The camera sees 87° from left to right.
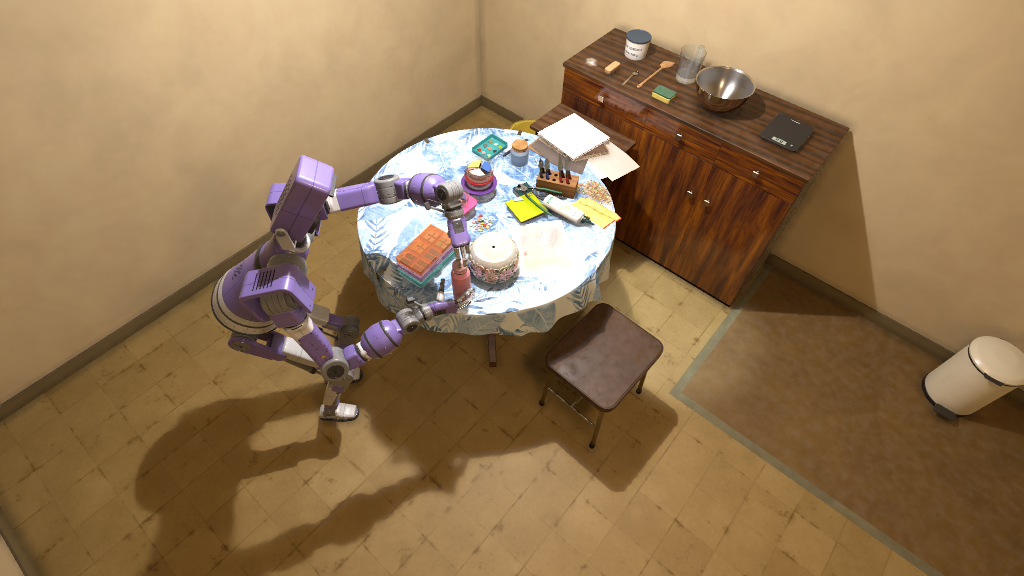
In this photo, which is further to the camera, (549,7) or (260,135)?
(549,7)

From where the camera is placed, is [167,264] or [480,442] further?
[167,264]

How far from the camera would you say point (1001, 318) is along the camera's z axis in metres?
2.515

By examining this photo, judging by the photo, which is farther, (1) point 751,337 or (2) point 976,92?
(1) point 751,337

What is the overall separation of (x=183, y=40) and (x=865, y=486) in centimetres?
354.7

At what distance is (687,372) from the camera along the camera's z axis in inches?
108.84

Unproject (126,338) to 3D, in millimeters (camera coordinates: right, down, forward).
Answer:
(-2005, 263, 2813)

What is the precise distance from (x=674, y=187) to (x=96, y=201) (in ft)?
8.691

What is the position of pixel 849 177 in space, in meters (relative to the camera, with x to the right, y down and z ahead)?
(1.612, -0.528, 2.584)

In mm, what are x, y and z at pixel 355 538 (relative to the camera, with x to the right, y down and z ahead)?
(-657, 1051, 2270)

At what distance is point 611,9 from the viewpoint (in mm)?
2876

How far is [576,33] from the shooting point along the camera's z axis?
311.8 centimetres

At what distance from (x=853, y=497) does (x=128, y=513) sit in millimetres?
3162

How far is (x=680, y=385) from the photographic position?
2.720 m

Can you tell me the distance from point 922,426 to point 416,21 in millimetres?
3427

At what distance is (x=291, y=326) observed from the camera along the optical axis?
1687 mm

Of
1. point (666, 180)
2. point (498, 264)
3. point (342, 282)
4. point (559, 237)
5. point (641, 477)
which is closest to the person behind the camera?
point (498, 264)

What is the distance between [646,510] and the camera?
236.0 centimetres

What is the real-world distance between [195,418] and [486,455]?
1395mm

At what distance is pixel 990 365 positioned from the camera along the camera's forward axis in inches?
94.25

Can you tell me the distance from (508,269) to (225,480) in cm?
159.6

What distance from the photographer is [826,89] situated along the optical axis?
94.99 inches

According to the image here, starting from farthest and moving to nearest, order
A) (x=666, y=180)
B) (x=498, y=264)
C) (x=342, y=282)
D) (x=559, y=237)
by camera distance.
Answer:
(x=342, y=282) > (x=666, y=180) > (x=559, y=237) > (x=498, y=264)
